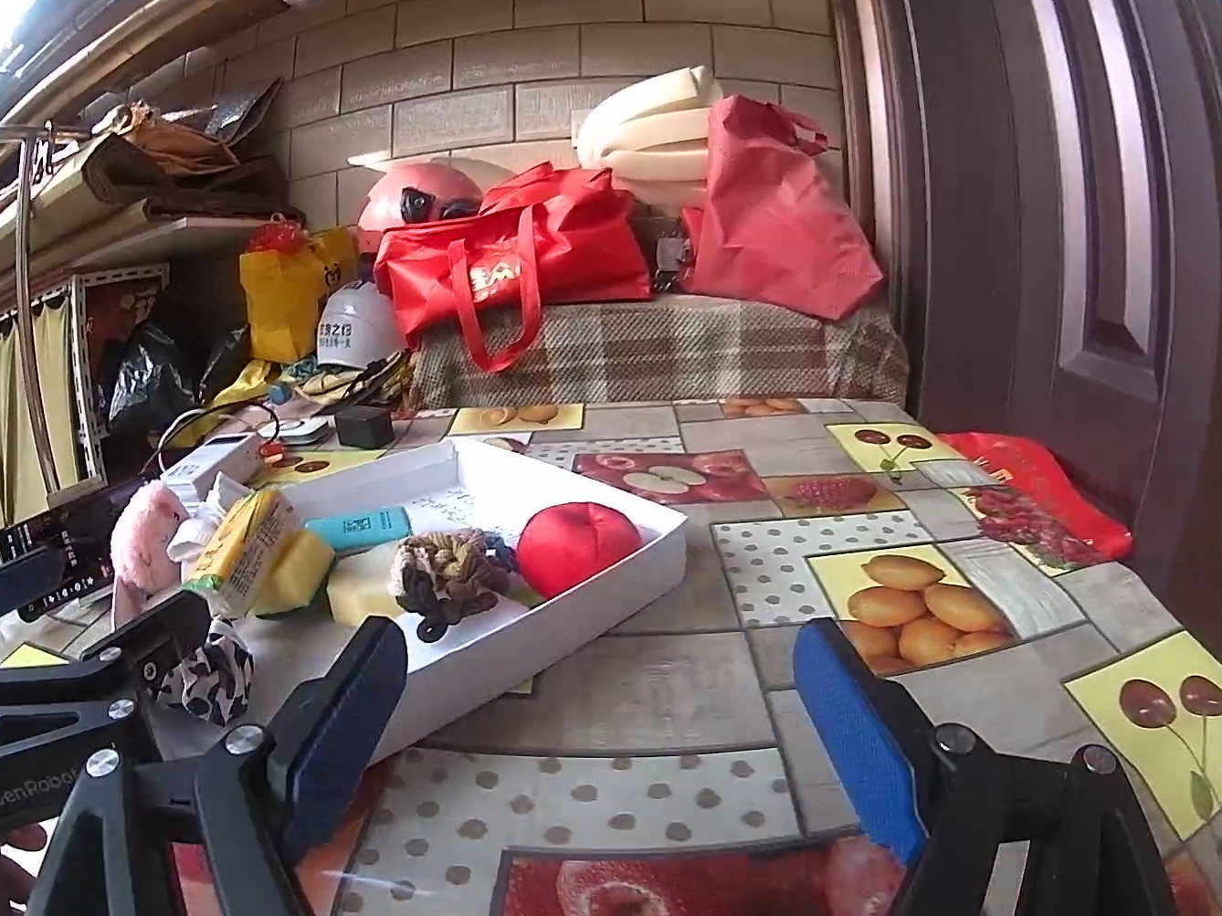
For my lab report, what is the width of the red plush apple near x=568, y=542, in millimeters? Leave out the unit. 62
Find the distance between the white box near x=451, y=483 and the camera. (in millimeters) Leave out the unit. 473
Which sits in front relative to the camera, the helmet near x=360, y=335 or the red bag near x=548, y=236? red bag
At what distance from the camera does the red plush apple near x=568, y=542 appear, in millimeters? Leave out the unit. 279
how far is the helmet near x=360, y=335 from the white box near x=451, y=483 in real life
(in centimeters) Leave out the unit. 56.5
